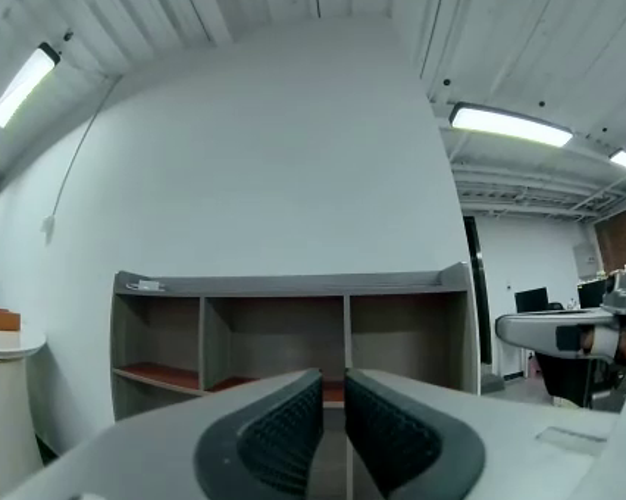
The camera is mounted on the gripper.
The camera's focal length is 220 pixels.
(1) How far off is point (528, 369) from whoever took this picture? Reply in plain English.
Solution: It's about 2.091 m away.
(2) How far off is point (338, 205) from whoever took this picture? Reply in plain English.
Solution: It's about 0.603 m away.
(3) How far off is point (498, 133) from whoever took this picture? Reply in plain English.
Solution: It's about 1.219 m away.
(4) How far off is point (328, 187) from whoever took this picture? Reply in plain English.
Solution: It's about 0.623 m away.
